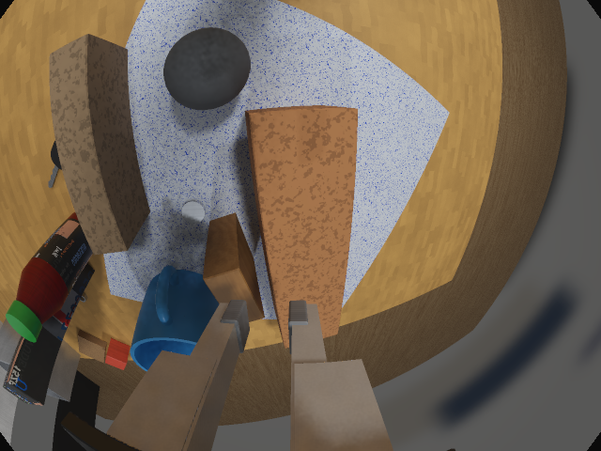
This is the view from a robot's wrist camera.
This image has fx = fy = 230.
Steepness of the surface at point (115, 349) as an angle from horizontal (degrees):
90
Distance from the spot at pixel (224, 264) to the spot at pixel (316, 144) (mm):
95
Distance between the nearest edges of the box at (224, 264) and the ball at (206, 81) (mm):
92
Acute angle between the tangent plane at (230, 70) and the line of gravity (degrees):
52
